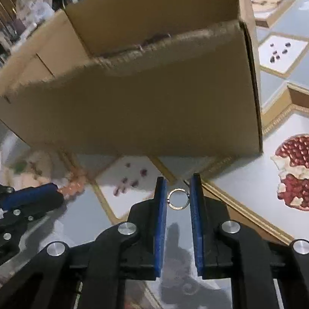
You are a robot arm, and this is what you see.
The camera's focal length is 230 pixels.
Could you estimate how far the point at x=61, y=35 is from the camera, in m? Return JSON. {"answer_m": 0.332}
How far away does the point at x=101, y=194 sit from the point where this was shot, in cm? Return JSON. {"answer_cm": 21.9}
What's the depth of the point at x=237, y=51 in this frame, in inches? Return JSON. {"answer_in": 3.8}
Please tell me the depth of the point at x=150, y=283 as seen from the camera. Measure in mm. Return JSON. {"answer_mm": 155}
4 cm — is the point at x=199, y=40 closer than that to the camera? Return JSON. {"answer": false}
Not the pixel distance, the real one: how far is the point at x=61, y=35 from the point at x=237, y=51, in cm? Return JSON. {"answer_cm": 34.2}
